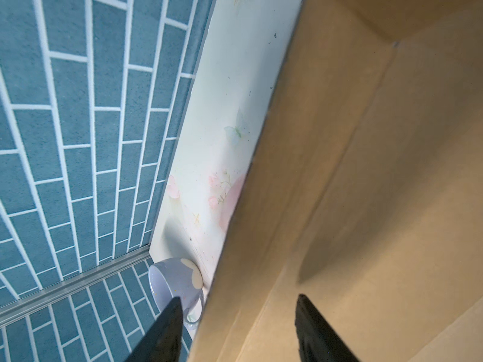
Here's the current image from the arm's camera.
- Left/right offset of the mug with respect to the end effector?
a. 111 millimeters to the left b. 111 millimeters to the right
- a. 111 millimeters to the left
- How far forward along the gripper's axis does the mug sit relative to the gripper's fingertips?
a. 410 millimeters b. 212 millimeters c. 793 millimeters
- b. 212 millimeters
